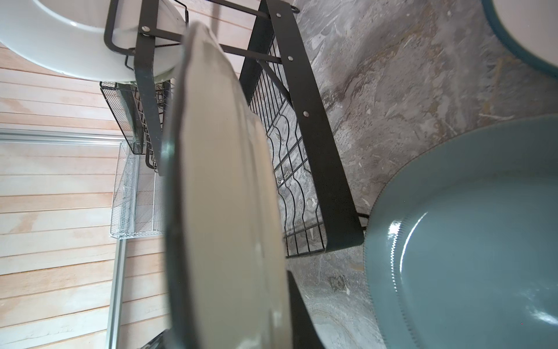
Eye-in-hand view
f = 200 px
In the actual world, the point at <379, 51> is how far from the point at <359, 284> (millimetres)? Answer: Roughly 253mm.
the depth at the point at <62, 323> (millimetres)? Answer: Roughly 616mm.
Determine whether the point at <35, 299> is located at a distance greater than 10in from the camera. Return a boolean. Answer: True
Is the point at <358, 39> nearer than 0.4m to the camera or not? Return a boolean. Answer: True
